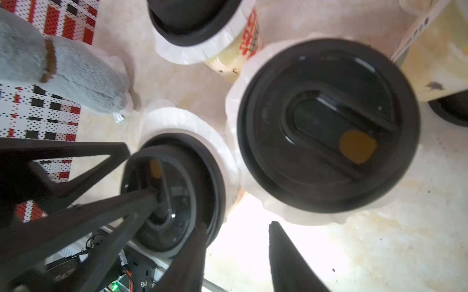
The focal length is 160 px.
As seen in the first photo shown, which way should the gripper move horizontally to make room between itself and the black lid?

left

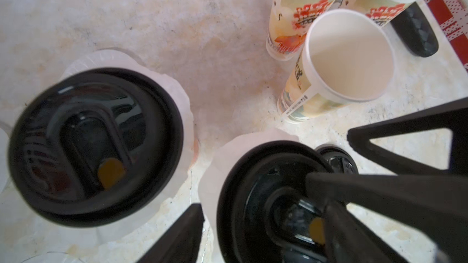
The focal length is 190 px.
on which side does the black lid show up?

left

